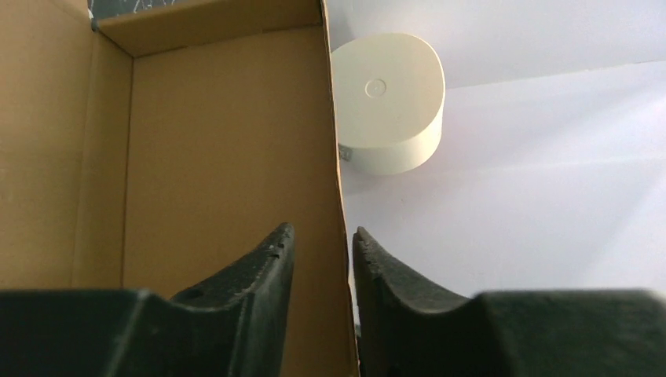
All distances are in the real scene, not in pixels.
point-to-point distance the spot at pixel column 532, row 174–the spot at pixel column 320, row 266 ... 77.3 centimetres
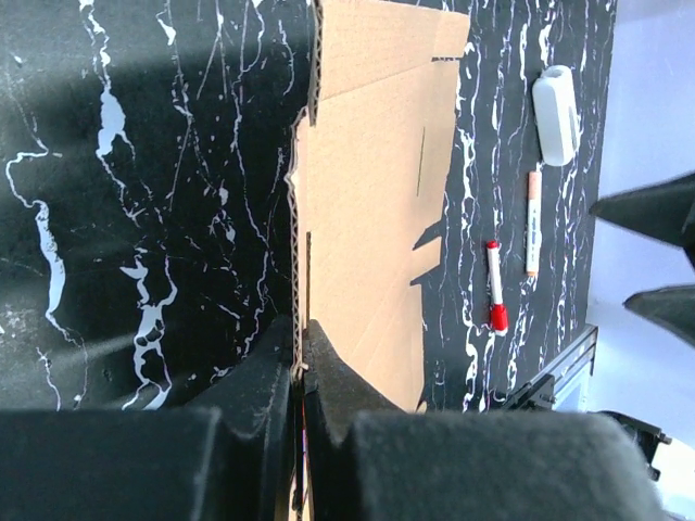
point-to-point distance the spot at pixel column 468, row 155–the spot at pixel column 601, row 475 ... 43.4 centimetres
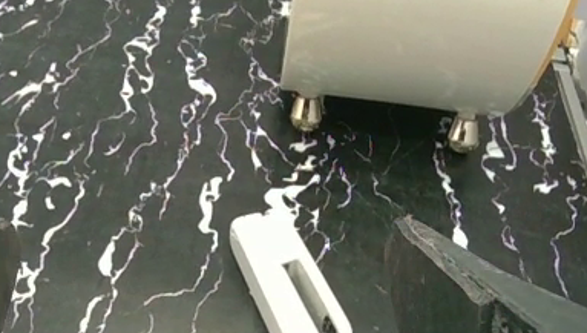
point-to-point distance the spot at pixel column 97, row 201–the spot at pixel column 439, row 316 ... 37.8 centimetres
